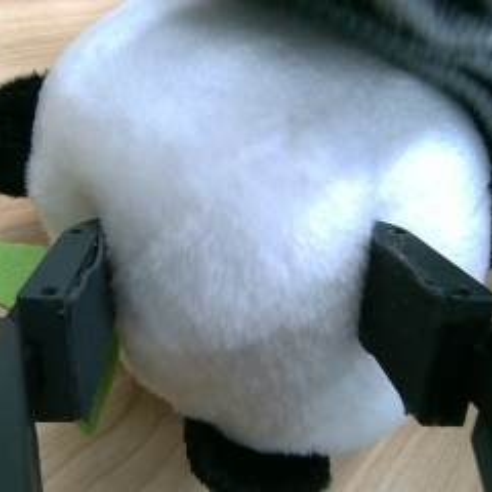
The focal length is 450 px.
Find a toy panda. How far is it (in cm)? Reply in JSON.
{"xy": [214, 128], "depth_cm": 9.8}
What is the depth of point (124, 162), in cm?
10.4
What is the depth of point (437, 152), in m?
0.104
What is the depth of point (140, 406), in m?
0.144
